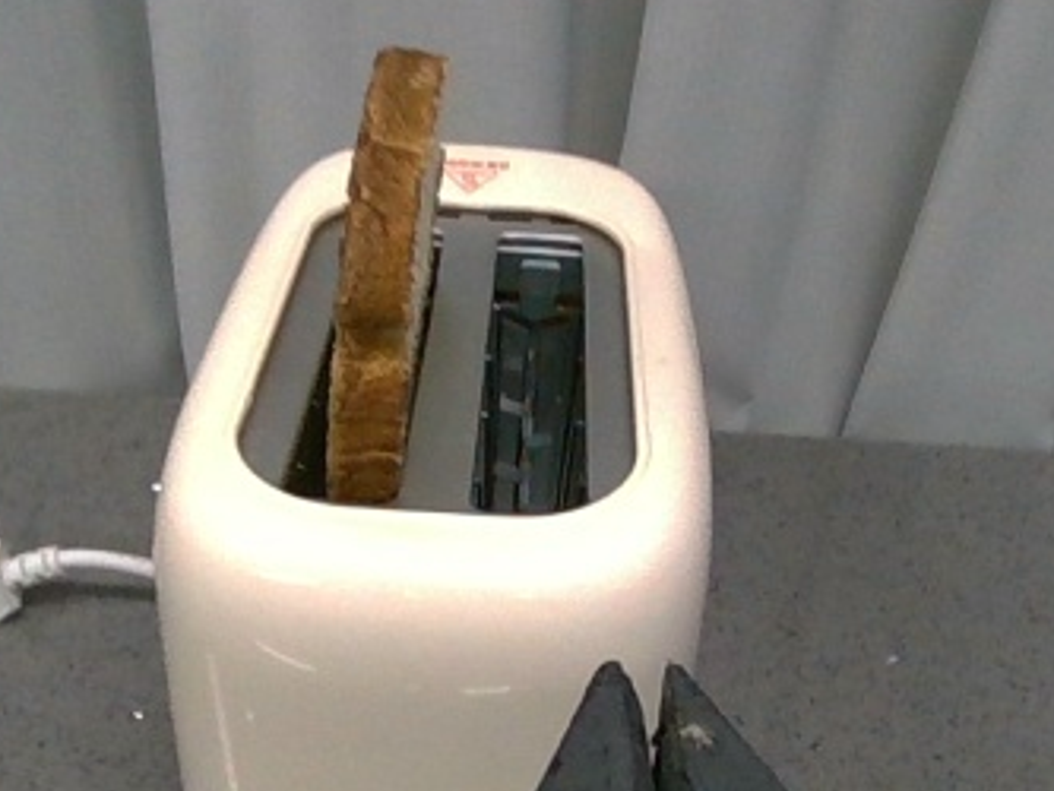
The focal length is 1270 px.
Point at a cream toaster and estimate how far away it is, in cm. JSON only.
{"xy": [378, 666], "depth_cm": 26.4}
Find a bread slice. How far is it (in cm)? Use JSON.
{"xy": [394, 185], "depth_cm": 24.7}
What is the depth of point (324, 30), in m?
0.492
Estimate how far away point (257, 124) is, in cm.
51.7
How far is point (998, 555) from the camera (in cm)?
53.1
